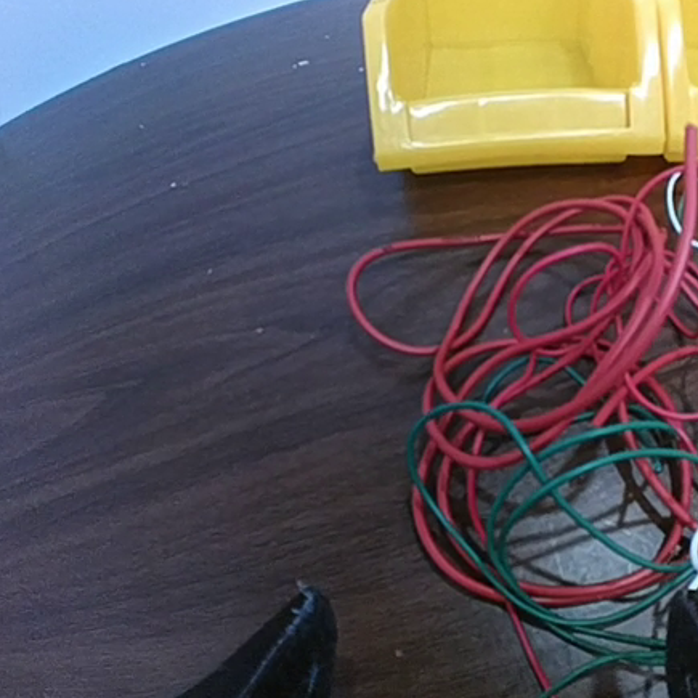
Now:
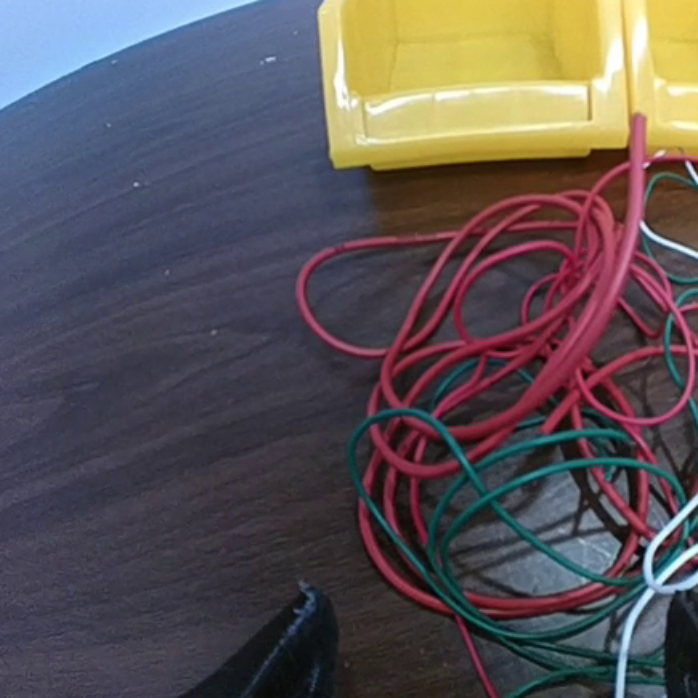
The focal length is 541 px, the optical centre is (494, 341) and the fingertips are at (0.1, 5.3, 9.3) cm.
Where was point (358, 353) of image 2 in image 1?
[408, 351]
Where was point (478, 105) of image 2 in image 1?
[520, 110]
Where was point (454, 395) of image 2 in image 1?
[506, 392]
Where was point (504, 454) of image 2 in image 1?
[555, 449]
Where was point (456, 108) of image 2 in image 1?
[498, 113]
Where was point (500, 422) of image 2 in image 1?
[556, 417]
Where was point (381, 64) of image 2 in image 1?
[418, 69]
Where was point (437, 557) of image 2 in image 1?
[491, 547]
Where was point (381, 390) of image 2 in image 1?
[434, 386]
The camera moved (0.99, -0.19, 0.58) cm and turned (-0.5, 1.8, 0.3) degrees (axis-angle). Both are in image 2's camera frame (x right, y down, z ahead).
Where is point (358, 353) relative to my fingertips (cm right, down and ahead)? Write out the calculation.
Match in image 1: (408, 351)
Lens distortion: small
With the camera's turn undone = (408, 351) rotated by (0.5, -1.8, -0.3) degrees = (391, 347)
Disparity in x = 391 - 358 = 33 px
Pixels from centre = 391 - 494 = -103 px
Depth = (focal length · move right - pixels from centre · move ahead) / disparity = (541 · 0.99 - (-103) · 0.58) / 33 = (535.59 - (-59.74)) / 33 = 595.33 / 33 = 18.0 cm
Right of the camera = (x - centre x) · depth / focal length = (358 - 494) · 18.0 / 541 = -4.5 cm
Down from the camera = (y - centre y) · depth / focal length = (353 - 341) · 18.0 / 541 = 0.4 cm
From the fingertips = (right, down, depth) - fingertips = (-4.5, 0.4, 18.0) - (0.1, 5.3, 9.3) = (-4.6, -4.9, 8.7) cm
Between the fingers? no
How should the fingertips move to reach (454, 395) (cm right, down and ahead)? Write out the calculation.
Match in image 1: (506, 392)
Lens distortion: small
With the camera's turn undone = (506, 392) rotated by (0.5, -1.8, -0.3) degrees = (489, 387)
Disparity in x = 489 - 454 = 35 px
Pixels from centre = 489 - 494 = -5 px
Depth = (focal length · move right - pixels from centre · move ahead) / disparity = (541 · 0.99 - (-5) · 0.58) / 35 = (535.59 - (-2.9)) / 35 = 538.49 / 35 = 15.4 cm
Right of the camera = (x - centre x) · depth / focal length = (454 - 494) · 15.4 / 541 = -1.1 cm
Down from the camera = (y - centre y) · depth / focal length = (395 - 341) · 15.4 / 541 = 1.5 cm
From the fingertips = (right, down, depth) - fingertips = (-1.1, 1.5, 15.4) - (0.1, 5.3, 9.3) = (-1.2, -3.8, 6.1) cm
Between the fingers? no
